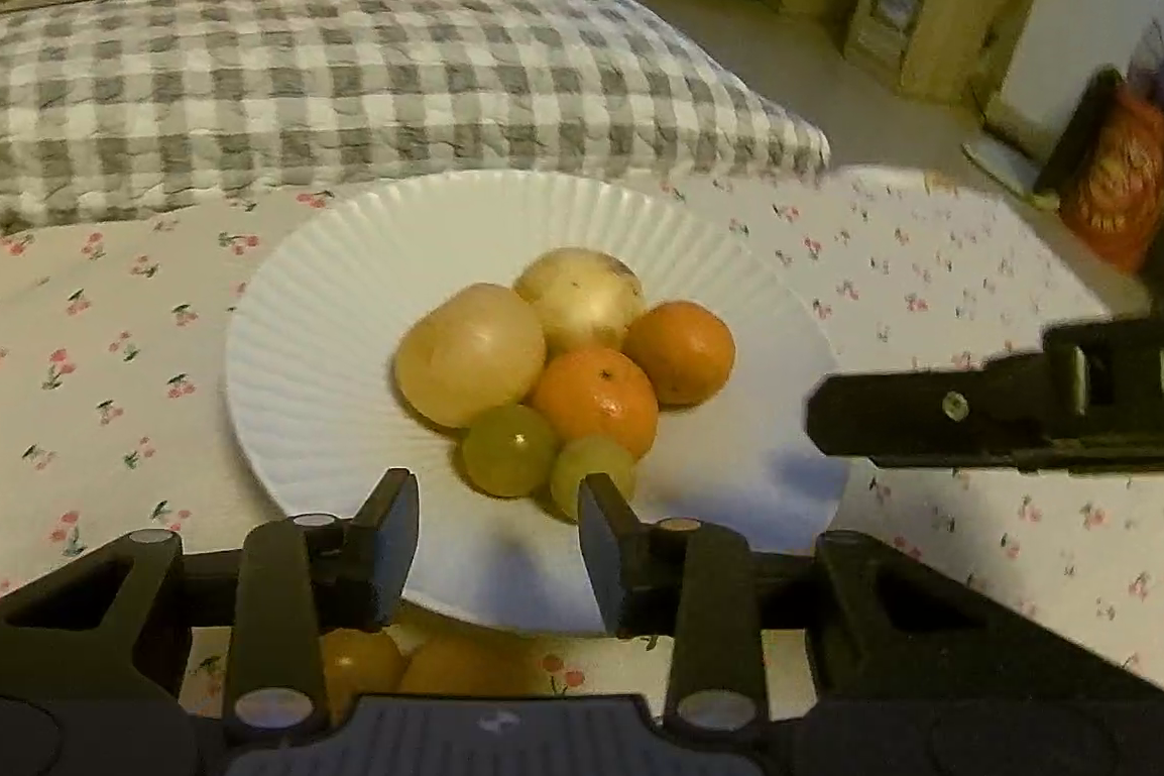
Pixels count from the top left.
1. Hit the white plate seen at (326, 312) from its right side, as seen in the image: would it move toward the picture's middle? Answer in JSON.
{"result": "no"}
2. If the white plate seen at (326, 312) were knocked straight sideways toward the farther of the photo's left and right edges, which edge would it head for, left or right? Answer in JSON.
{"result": "right"}
